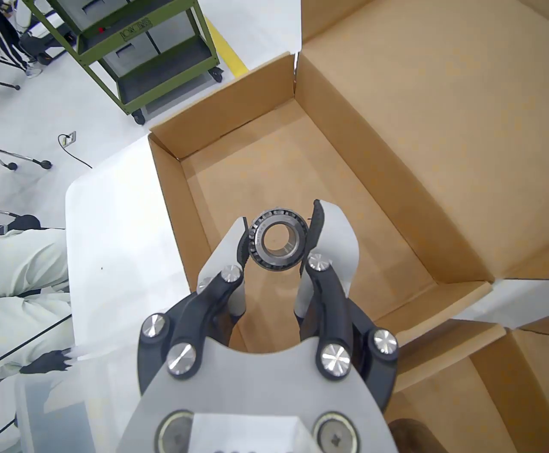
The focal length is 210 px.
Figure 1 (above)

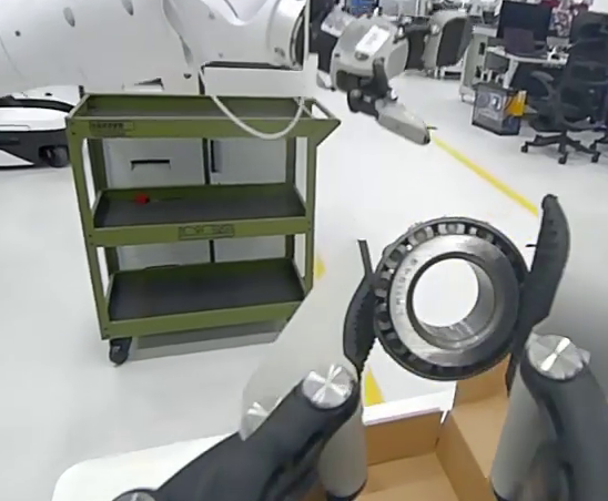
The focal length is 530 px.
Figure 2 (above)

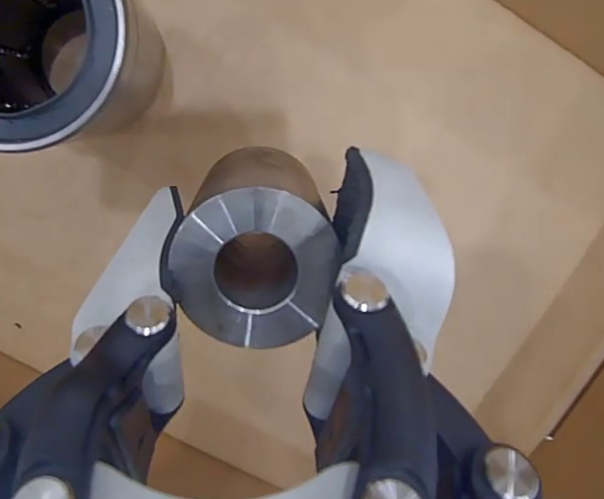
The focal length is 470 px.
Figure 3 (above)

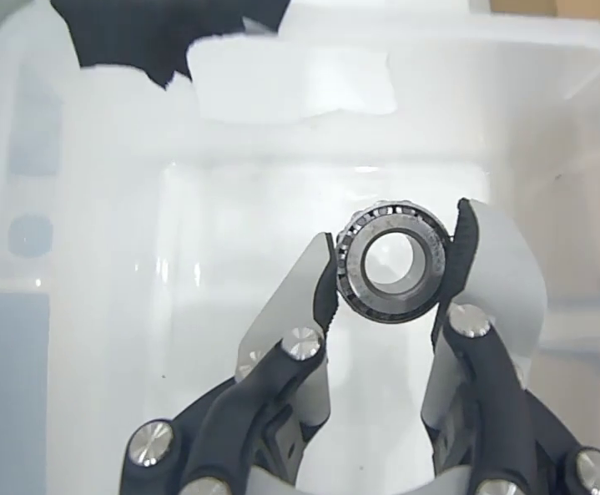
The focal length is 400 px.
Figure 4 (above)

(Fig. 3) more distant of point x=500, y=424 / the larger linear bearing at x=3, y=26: point x=500, y=424
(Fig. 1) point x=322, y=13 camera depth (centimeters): 21.6
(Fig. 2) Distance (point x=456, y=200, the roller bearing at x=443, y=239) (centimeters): 288.1
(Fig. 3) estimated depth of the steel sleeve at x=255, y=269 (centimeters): 10.9
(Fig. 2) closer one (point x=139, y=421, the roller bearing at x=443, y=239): roller bearing at x=443, y=239
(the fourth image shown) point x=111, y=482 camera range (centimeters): 19.4
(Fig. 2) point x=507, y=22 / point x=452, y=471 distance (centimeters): 415.2
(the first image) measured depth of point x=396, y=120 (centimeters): 17.7
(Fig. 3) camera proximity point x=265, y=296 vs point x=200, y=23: point x=265, y=296
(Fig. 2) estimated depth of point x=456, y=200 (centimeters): 286.8
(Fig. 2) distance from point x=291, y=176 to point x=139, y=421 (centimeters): 88.4
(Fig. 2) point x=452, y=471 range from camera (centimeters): 60.3
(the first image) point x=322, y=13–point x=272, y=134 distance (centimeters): 14.5
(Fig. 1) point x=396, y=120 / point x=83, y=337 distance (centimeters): 45.0
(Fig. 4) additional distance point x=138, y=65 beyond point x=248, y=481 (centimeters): 7.1
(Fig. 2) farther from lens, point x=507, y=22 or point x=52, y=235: point x=507, y=22
